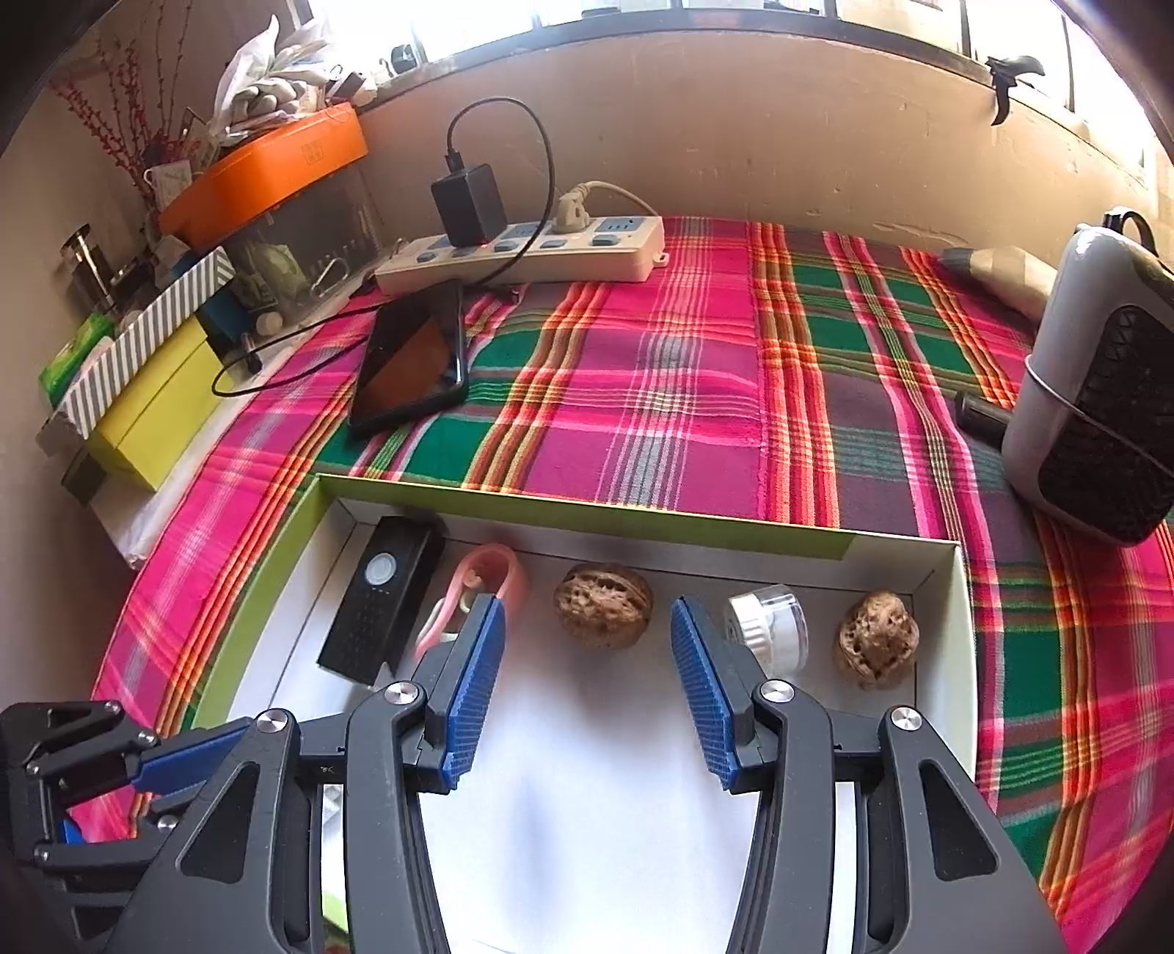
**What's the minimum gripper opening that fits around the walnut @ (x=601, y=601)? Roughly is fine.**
3 centimeters

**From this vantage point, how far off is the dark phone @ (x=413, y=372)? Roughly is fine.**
25 centimeters

